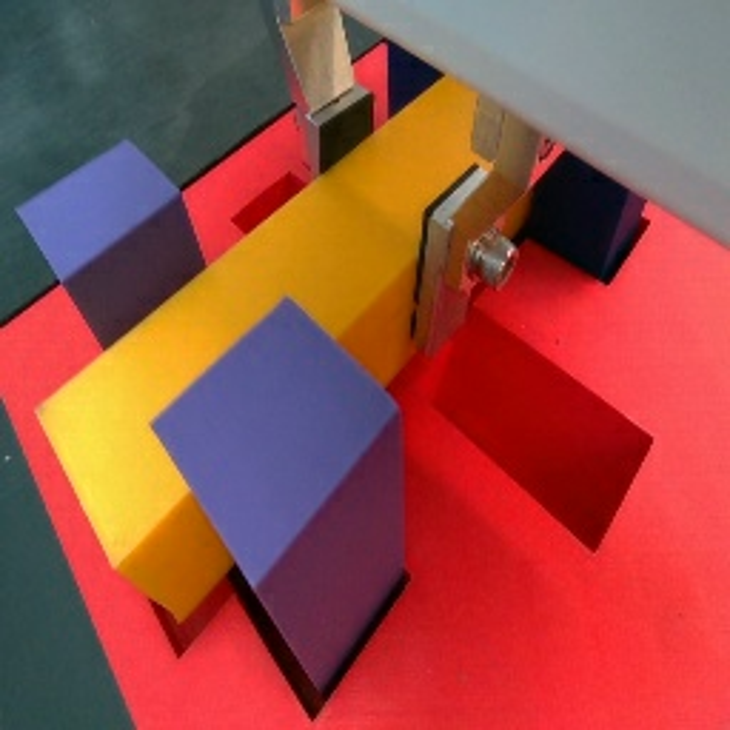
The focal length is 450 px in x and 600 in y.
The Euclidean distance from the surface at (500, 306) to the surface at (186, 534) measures 11.2 cm.
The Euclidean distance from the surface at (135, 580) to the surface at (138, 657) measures 3.4 cm.
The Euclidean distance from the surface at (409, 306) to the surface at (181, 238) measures 6.2 cm.
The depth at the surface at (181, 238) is 11.3 cm.
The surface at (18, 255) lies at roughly 25.6 cm from the camera.
